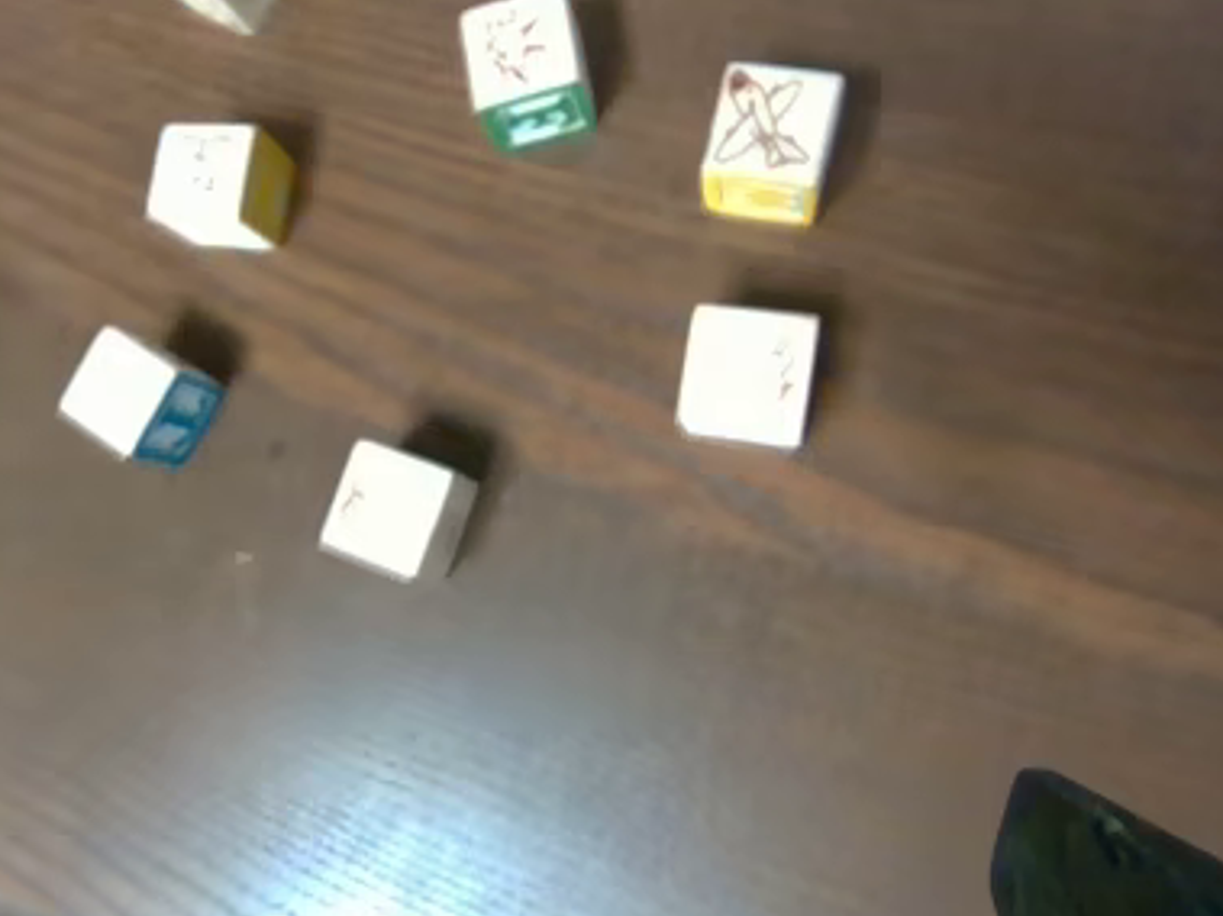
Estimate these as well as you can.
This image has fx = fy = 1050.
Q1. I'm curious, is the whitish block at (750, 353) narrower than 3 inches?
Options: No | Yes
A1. Yes

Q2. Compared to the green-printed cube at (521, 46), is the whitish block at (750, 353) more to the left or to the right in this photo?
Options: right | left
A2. right

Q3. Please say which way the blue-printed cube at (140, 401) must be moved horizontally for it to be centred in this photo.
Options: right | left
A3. right

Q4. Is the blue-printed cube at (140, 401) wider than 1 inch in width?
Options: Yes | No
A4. Yes

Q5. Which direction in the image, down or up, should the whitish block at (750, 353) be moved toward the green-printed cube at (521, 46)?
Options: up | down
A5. up

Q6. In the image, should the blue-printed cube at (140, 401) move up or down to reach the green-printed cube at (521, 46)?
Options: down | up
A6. up

